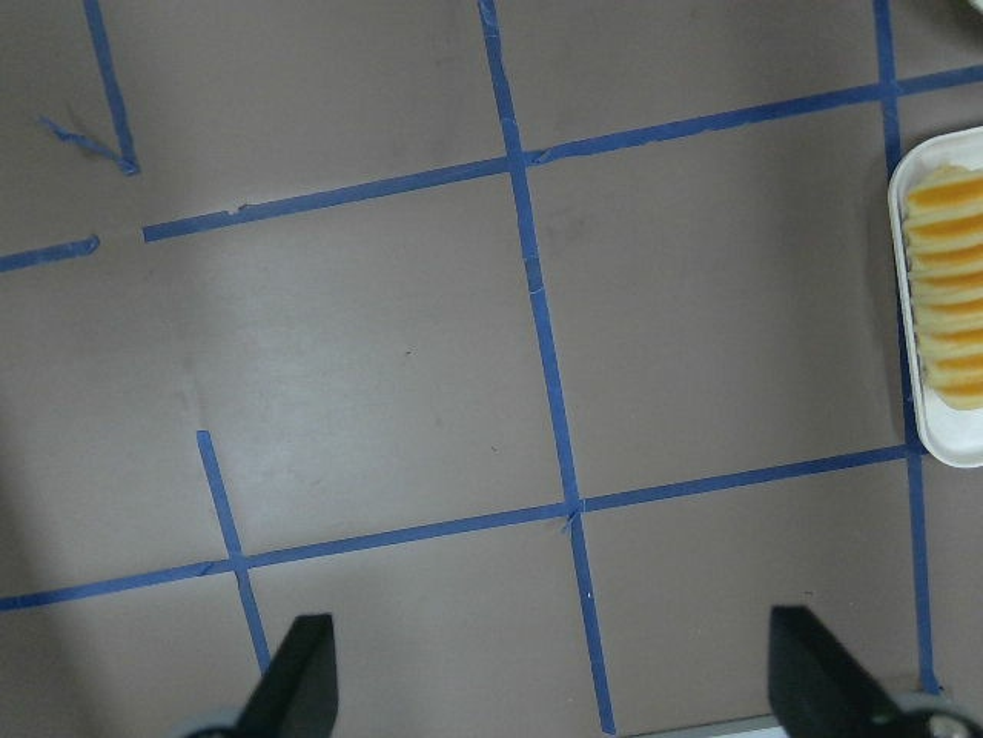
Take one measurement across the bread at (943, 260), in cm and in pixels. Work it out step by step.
Real size ≈ 14.7 cm
Opposite edges: (943, 166), (943, 400)
Apparent size = 400 - 166 = 234 px
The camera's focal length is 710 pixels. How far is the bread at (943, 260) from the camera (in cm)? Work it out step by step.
Distance from the camera = focal length × real size / apparent size = 710 × 14.7 / 234 = 44.6 cm
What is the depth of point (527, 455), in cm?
49.9
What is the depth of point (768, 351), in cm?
48.1
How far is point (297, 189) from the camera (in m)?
0.464
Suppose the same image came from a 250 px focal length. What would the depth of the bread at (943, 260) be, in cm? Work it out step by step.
Distance from the camera = focal length × real size / apparent size = 250 × 14.7 / 234 = 15.7 cm
